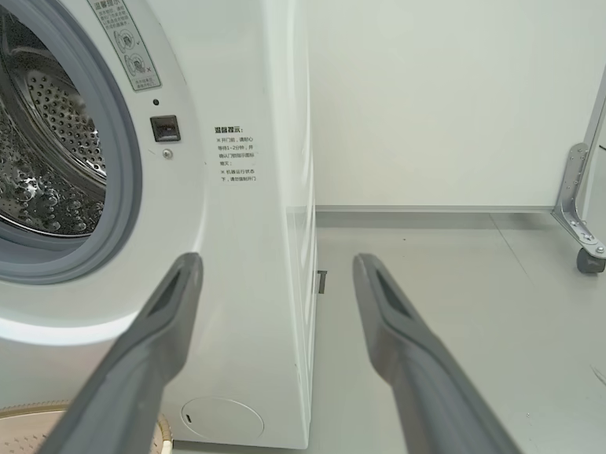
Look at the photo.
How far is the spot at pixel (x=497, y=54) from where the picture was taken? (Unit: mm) 827
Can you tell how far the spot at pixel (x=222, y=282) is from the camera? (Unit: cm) 36.1
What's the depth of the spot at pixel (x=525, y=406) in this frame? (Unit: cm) 58.8
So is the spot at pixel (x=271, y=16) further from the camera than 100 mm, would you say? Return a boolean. True
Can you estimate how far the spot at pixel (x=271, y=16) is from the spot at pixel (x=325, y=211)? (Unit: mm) 867
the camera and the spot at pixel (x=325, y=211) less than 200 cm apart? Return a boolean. True
